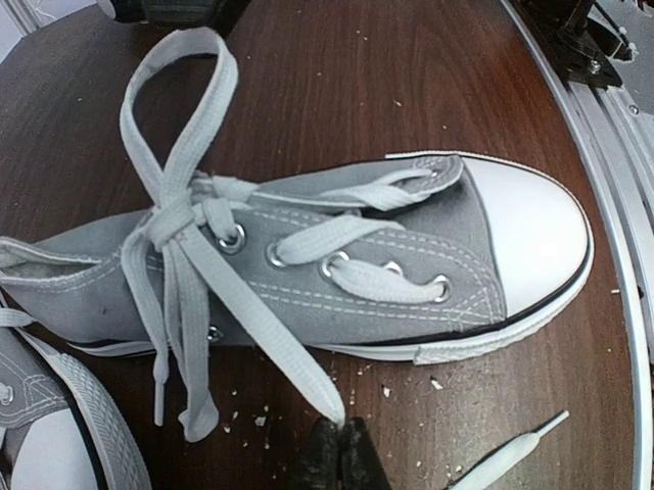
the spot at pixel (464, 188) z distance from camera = 11.8 cm.
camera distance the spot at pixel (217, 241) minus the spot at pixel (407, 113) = -9.1 cm.
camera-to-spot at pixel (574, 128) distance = 18.5 cm.
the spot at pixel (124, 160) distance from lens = 18.9 cm.
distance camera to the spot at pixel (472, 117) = 18.8 cm.
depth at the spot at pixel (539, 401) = 12.7 cm.
